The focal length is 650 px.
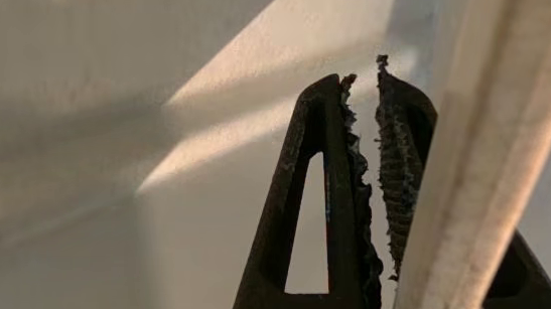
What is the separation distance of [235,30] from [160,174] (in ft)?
0.393

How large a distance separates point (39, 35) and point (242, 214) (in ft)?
0.454

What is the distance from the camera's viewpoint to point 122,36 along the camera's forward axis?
0.366m

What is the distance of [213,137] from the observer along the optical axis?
15.45 inches

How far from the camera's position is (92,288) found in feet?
0.974

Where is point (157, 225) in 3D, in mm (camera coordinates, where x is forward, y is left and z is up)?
(336, 60, -36)

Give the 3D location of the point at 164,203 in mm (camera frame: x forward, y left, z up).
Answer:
(353, 59, -26)

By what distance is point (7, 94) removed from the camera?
328mm

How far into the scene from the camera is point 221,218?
349mm

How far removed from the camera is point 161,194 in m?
0.359

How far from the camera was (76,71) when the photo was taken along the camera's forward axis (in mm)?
355

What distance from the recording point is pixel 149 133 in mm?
386

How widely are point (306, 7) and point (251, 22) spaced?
0.206 ft

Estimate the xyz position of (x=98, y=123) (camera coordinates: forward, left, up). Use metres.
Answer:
(0.387, 0.104, 0.019)

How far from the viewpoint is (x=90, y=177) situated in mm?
345
